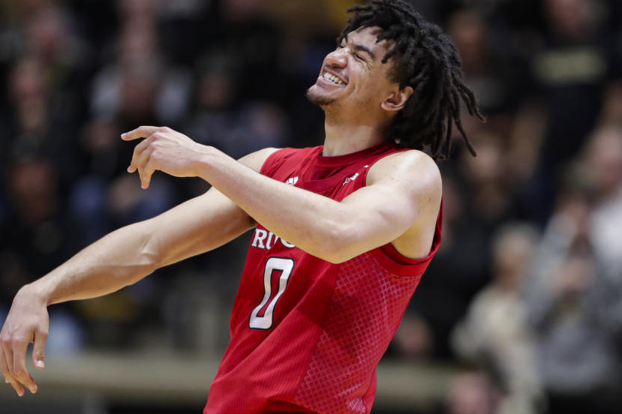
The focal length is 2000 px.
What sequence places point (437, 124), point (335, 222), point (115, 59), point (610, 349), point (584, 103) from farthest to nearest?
point (115, 59)
point (584, 103)
point (610, 349)
point (437, 124)
point (335, 222)

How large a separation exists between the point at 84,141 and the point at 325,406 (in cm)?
1406

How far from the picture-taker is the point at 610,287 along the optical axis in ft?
52.5

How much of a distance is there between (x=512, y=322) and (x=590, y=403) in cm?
161

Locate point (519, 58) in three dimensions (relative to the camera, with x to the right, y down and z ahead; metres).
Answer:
(2.09, -1.49, 20.09)

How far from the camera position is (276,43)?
22165mm

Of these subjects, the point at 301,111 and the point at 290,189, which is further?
the point at 301,111

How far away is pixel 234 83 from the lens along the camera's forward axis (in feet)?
71.2

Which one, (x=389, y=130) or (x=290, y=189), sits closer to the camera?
(x=290, y=189)

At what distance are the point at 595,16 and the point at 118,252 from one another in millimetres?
11419

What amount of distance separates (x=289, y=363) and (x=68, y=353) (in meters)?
10.6

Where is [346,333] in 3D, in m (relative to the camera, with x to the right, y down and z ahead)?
(0.14, 0.52, 8.23)

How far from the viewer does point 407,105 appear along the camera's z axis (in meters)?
8.91

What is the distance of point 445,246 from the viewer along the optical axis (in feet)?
61.1

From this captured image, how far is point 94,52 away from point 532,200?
7415 millimetres

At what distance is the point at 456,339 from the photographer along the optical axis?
18.1 meters

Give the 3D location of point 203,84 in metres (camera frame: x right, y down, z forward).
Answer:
(-1.14, -1.30, 21.21)

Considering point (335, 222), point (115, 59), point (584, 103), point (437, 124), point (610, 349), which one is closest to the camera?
point (335, 222)

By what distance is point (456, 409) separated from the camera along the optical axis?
55.3 ft

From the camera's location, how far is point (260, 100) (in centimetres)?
2154

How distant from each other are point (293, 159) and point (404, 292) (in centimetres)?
108

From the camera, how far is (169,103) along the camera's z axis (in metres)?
21.7

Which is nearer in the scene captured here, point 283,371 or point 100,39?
point 283,371
